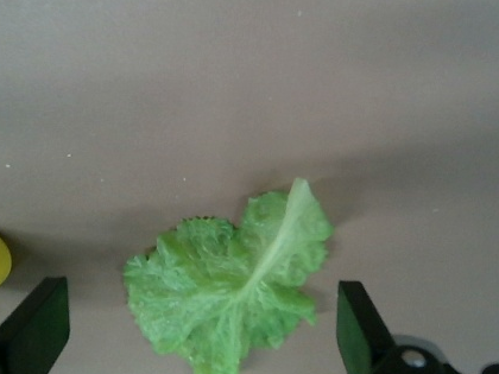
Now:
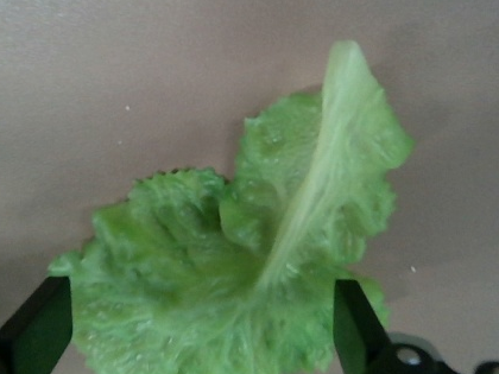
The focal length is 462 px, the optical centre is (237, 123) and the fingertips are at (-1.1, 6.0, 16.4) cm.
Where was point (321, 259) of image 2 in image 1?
[281, 281]
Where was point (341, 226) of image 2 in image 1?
[293, 264]
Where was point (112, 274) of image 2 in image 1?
[162, 271]
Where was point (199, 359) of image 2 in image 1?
[202, 329]
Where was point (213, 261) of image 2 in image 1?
[220, 272]
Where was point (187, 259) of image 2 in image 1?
[205, 269]
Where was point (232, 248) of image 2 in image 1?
[231, 267]
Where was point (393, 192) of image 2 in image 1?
[325, 250]
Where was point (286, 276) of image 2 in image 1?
[259, 287]
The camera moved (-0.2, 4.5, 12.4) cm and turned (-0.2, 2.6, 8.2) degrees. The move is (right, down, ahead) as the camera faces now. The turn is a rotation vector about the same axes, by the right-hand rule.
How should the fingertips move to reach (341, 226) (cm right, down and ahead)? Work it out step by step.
Same point in image 1: (293, 264)
Lens distortion: small
Corrected for the turn = (293, 264) rotated by (0.2, -2.6, -8.2) degrees = (291, 254)
Shift in x = 291 - 341 = -50 px
Pixels from centre = 291 - 237 = 54 px
Depth = (focal length · move right - pixels from centre · move ahead) / shift = (462 · (-0.2) - 54 · 12.4) / (-50) = (-92.4 - 669.6) / (-50) = -762 / (-50) = 15.2 cm
Right of the camera = (x - centre x) · depth / focal length = (341 - 237) · 15.2 / 462 = 3.4 cm
Down from the camera = (y - centre y) · depth / focal length = (226 - 123) · 15.2 / 462 = 3.4 cm
Offset = (right, down, depth) - fingertips = (3.4, 3.4, 15.2) - (-1.1, 6.0, 16.4) = (4.5, -2.6, -1.2) cm
Between the fingers? no
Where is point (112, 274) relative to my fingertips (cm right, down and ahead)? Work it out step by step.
Same point in image 1: (162, 271)
Lens distortion: small
Corrected for the turn = (162, 271) rotated by (0.2, -2.6, -8.2) degrees = (162, 281)
Shift in x = 162 - 112 = 50 px
Pixels from centre = 162 - 237 = -75 px
Depth = (focal length · move right - pixels from centre · move ahead) / shift = (462 · (-0.2) - (-75) · 12.4) / 50 = (-92.4 - (-930)) / 50 = 837.6 / 50 = 16.8 cm
Right of the camera = (x - centre x) · depth / focal length = (112 - 237) · 16.8 / 462 = -4.5 cm
Down from the camera = (y - centre y) · depth / focal length = (274 - 123) · 16.8 / 462 = 5.5 cm
Offset = (right, down, depth) - fingertips = (-4.5, 5.5, 16.8) - (-1.1, 6.0, 16.4) = (-3.4, -0.5, 0.4) cm
Between the fingers? maybe
